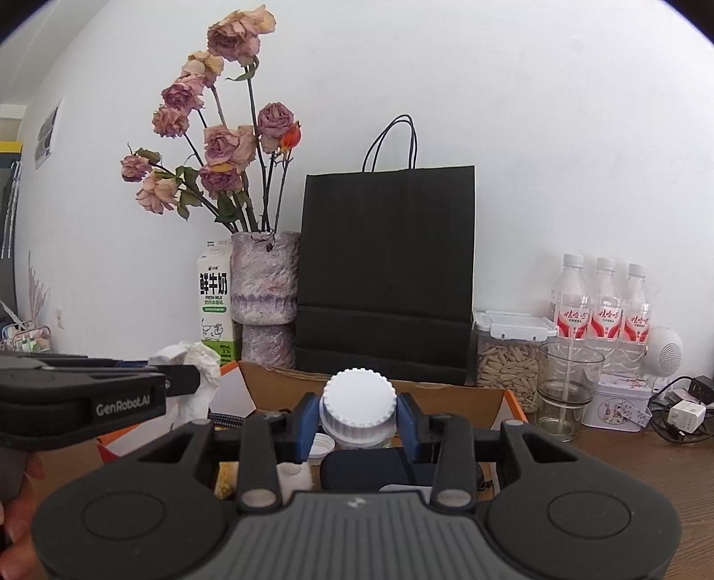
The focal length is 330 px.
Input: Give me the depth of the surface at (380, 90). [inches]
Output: 19.5
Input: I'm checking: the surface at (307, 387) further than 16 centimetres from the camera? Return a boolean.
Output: True
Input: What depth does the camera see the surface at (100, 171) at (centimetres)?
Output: 80.2
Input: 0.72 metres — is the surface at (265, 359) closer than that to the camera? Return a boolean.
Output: True
